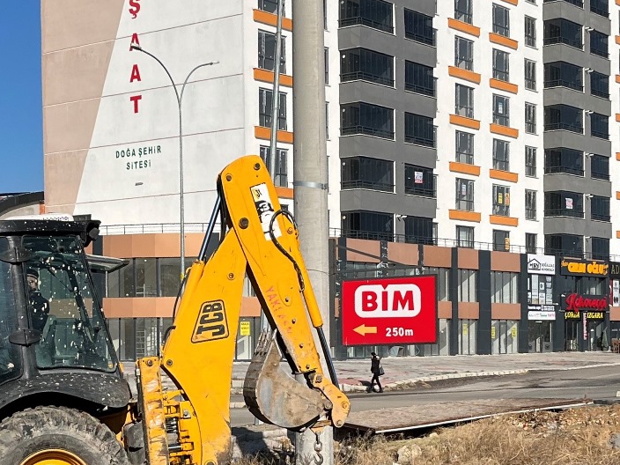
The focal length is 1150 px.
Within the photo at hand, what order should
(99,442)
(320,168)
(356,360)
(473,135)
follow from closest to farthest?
1. (99,442)
2. (320,168)
3. (356,360)
4. (473,135)

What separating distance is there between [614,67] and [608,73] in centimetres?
178

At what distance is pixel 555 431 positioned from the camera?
41.4 ft

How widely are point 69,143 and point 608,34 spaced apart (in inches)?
1540

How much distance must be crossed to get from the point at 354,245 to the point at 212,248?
47.0m

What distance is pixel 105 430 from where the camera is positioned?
29.3 feet

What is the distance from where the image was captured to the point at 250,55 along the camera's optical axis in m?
53.2

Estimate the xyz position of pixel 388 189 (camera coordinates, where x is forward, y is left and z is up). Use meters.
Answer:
(60.16, -4.02, 2.16)

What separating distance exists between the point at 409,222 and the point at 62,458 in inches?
2104

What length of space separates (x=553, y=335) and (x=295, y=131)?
6302cm

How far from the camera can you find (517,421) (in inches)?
530

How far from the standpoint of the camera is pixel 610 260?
7823cm

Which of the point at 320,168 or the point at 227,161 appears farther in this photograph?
the point at 227,161

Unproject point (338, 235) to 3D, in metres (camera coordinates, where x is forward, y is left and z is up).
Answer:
(57.75, -1.40, -0.18)

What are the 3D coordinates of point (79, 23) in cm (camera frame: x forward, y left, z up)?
(5916, 1175, 1062)

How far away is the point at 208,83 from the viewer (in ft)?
178

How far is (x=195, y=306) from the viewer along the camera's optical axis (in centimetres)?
990

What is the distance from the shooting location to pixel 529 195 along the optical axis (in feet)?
238

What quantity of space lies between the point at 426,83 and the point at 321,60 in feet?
173

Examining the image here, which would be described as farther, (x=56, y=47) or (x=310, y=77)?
(x=56, y=47)

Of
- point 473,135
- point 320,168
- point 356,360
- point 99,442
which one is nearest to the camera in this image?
point 99,442

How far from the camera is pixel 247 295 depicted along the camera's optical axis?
4579 centimetres
